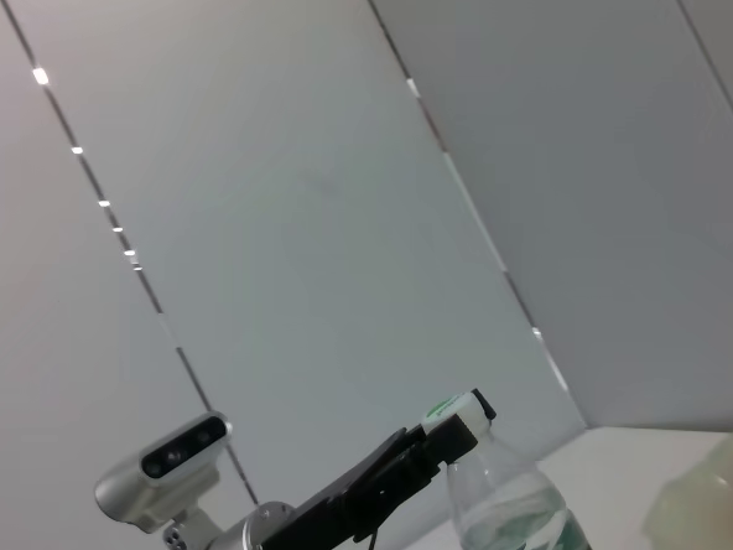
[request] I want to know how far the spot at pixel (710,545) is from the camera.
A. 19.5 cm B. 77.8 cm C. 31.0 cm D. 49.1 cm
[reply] D
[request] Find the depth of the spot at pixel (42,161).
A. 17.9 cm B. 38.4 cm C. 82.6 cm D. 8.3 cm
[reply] C
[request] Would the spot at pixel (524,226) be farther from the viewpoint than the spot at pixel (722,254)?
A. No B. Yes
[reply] B
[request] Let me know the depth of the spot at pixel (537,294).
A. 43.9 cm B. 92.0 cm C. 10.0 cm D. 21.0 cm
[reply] B
